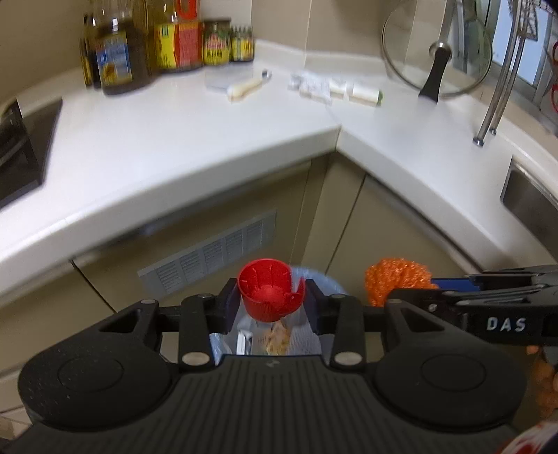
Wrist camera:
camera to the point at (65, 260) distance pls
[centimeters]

Looks like 19.7 centimeters.

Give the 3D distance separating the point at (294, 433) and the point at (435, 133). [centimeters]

The distance is about 49.0 centimeters.

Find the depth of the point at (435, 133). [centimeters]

About 38.1 centimeters from the camera.

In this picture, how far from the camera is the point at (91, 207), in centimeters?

It's 19.6 centimeters away.

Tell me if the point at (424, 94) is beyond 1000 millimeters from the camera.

no

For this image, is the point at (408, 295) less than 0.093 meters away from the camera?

no

